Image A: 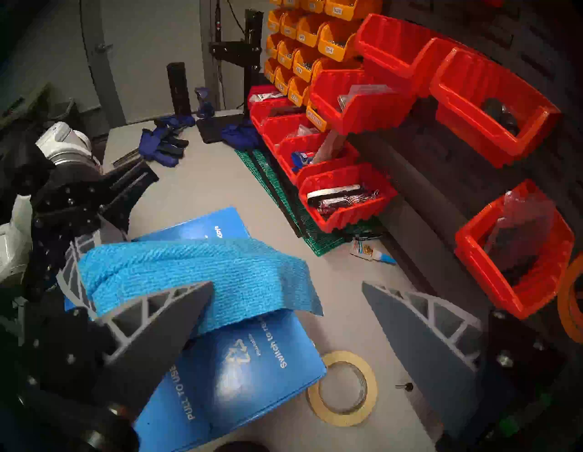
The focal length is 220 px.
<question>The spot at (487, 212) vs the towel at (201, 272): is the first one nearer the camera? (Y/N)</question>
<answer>N</answer>
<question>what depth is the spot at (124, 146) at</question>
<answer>65.4 centimeters</answer>
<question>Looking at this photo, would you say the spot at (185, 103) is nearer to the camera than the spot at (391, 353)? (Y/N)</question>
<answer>N</answer>
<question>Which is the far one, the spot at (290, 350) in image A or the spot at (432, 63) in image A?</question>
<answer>the spot at (432, 63) in image A</answer>
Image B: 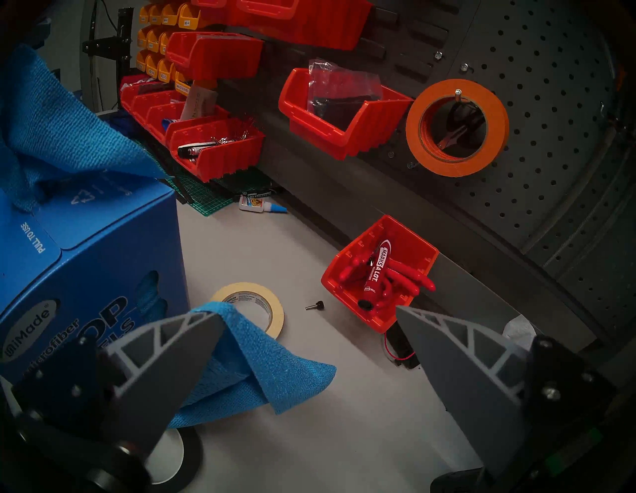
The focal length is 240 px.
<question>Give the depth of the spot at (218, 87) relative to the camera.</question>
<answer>54.1 centimeters</answer>
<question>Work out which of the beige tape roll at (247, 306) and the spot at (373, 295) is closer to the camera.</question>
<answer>the spot at (373, 295)</answer>
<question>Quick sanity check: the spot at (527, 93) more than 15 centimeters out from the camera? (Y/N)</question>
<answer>Y</answer>
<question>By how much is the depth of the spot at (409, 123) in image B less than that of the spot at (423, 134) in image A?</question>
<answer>6.5 centimeters</answer>
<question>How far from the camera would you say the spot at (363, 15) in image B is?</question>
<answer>28.5 centimeters</answer>
